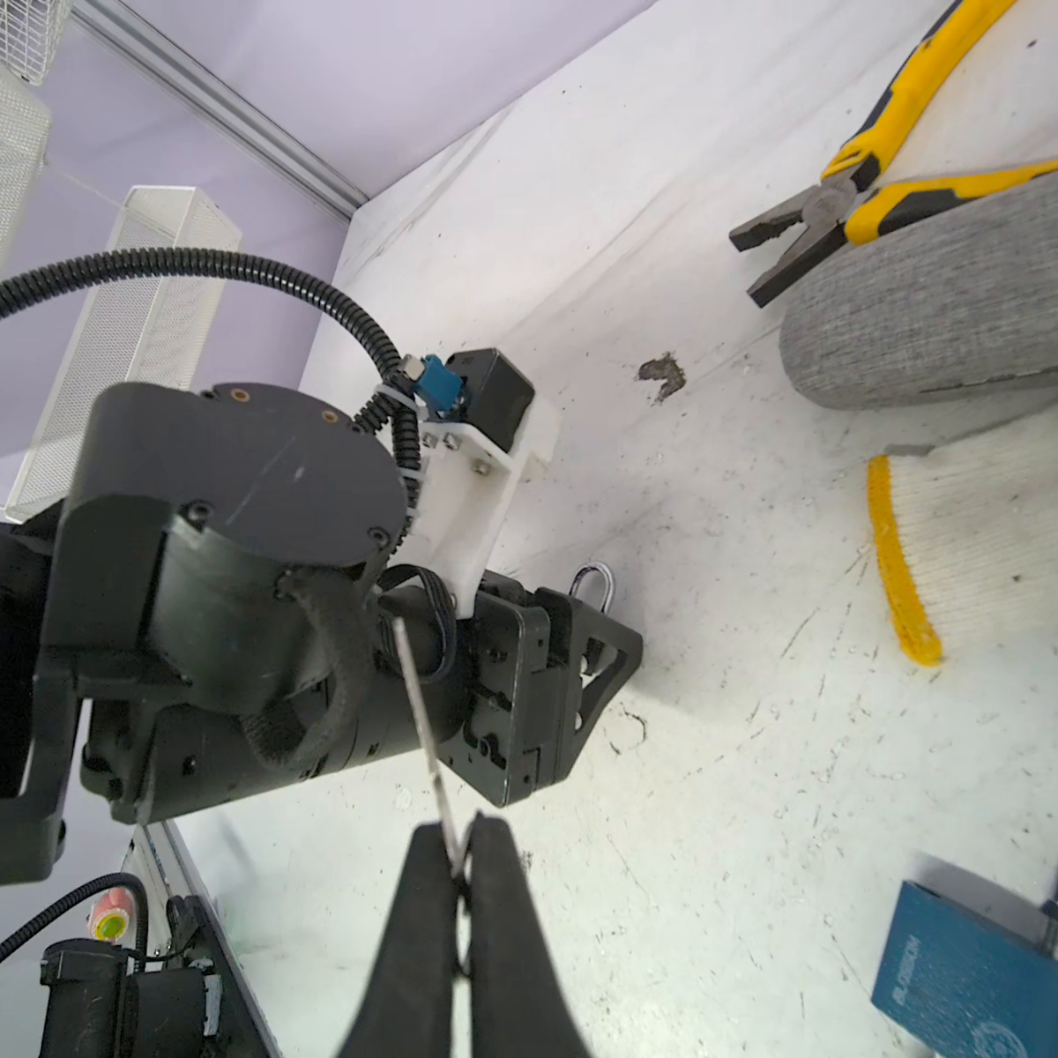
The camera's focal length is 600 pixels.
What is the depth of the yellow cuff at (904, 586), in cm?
19.4
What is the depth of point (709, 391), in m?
0.29
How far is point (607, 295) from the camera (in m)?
0.36
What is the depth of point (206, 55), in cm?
65.2
